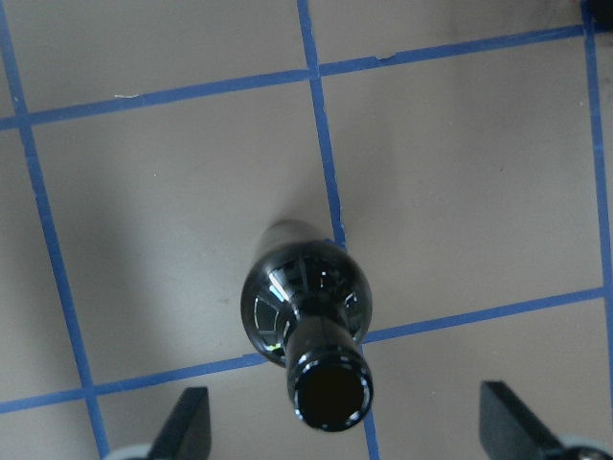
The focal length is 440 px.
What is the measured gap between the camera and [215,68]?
362 mm

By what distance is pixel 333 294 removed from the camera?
21.9 centimetres

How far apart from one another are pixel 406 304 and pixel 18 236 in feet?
1.107

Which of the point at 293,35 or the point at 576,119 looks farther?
the point at 576,119

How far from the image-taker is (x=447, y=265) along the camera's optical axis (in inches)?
15.69

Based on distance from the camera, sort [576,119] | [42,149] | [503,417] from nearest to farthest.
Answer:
[503,417] → [42,149] → [576,119]

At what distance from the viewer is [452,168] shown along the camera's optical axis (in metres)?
0.388

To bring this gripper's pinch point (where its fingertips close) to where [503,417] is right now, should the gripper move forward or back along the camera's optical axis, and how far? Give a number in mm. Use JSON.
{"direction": "back", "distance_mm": 32}

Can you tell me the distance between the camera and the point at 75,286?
376 mm

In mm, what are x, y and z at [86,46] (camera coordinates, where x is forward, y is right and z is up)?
(353, -181, 145)

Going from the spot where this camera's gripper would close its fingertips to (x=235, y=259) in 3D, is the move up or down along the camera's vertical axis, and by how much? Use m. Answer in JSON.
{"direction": "up", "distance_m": 0.032}

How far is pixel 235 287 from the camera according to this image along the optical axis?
1.268 ft

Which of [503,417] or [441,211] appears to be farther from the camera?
[441,211]

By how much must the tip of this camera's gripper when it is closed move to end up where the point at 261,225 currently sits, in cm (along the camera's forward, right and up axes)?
(22.2, -5.4, 6.1)

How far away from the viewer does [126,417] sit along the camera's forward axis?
394 millimetres

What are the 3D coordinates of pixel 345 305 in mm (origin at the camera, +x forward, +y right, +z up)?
(222, 17, -39)

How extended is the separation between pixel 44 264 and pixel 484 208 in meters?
0.383

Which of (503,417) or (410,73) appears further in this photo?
(410,73)

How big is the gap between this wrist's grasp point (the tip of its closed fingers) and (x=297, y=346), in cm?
2.3

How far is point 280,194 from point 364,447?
9.82 inches

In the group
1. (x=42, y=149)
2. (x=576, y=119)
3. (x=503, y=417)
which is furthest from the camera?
(x=576, y=119)

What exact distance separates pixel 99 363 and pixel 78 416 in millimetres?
53

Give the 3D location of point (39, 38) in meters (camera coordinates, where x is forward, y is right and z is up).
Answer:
(0.350, -0.217, 0.150)

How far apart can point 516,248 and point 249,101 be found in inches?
10.64

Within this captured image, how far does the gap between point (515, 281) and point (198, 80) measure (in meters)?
0.330

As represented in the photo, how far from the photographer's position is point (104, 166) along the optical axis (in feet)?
1.199

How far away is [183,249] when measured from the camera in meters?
0.379
